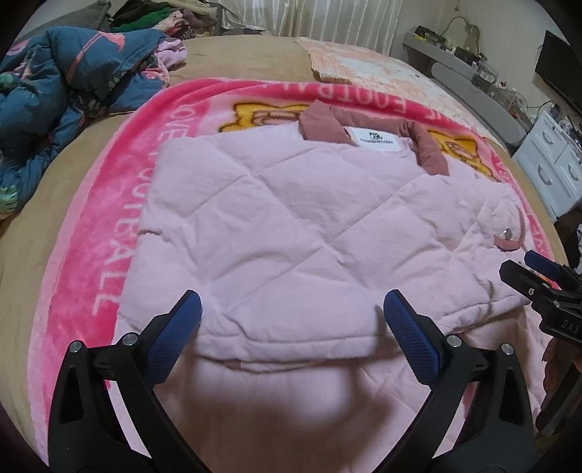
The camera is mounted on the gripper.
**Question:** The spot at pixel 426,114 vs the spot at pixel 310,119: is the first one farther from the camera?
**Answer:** yes

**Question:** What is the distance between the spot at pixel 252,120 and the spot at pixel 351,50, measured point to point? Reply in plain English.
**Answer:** The distance is about 110.6 cm.

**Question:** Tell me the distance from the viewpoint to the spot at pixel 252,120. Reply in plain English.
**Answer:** Close to 32.5 cm.

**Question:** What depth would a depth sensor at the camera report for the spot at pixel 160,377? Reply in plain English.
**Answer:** The depth is 6.0 cm.

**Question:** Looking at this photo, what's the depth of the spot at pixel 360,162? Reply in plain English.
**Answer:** About 17.4 cm from the camera.

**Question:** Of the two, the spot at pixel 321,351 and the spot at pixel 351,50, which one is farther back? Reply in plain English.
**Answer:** The spot at pixel 351,50 is deeper.

